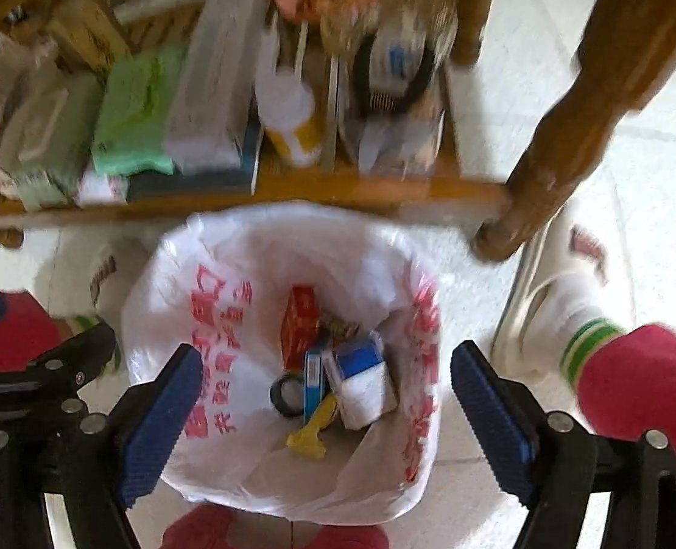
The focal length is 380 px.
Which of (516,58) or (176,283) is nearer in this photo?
(176,283)

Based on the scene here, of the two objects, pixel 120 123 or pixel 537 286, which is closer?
pixel 120 123

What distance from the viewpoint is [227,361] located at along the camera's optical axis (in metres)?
0.36

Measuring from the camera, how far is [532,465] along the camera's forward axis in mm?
69

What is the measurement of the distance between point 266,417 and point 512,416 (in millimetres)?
327

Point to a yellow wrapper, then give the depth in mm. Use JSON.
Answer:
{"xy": [311, 434], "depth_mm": 339}

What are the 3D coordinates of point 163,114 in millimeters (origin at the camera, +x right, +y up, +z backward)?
(-169, 153, -310)

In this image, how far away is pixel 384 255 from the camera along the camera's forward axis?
0.28 meters

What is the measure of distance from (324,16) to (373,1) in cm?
6.5

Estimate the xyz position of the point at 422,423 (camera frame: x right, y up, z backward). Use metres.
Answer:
(0.058, -0.104, -0.240)

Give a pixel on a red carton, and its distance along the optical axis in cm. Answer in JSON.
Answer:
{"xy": [299, 322], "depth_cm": 37.8}

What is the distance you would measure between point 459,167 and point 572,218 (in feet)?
0.64

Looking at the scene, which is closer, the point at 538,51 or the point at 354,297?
the point at 354,297

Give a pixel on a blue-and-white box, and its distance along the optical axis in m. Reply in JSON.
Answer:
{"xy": [360, 378], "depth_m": 0.331}

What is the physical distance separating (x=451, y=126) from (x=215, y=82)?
0.23 meters

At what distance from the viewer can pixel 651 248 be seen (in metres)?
0.43

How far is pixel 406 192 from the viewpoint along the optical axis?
0.32 m

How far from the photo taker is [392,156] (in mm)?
296

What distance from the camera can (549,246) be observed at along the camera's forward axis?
15.76 inches

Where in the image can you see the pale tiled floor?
(665, 202)

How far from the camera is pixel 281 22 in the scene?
1.251 feet
